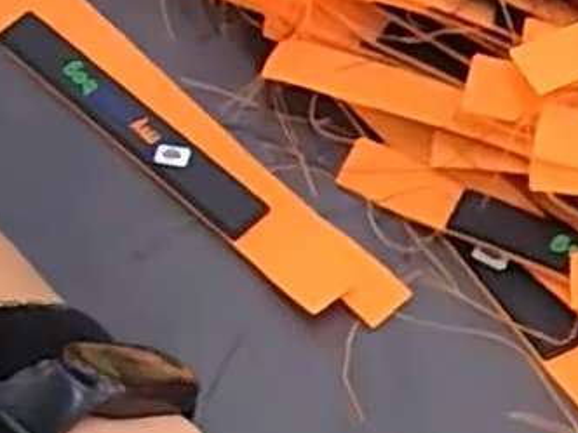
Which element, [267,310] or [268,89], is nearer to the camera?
[267,310]

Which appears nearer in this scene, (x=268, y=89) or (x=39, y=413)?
(x=39, y=413)

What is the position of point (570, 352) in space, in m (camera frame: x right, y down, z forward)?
(0.092, 0.045, 0.368)

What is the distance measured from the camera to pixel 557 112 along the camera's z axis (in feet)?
1.224

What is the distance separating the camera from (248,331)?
14.27 inches

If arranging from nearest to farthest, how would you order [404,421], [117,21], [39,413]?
[39,413]
[404,421]
[117,21]

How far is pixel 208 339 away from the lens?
359mm

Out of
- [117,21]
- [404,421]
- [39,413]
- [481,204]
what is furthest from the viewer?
[117,21]

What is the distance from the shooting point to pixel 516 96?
1.233 ft

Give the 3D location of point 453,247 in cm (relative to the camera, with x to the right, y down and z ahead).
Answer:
(5.8, 1.1, 39.1)

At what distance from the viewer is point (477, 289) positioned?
38.4cm

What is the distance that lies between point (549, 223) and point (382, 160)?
63 mm

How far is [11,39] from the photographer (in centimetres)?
43.4

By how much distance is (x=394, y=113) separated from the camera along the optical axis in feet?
1.309

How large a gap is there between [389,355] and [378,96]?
9.6 centimetres

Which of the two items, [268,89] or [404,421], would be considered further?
[268,89]

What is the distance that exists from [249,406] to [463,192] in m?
0.109

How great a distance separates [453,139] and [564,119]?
0.127 ft

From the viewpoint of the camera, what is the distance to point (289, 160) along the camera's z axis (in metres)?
0.411

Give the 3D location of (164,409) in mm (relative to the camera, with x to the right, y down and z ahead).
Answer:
(-30, 47, 271)

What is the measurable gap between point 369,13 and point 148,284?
12.8cm

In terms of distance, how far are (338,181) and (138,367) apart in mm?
152

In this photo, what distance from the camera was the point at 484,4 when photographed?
1.281 ft
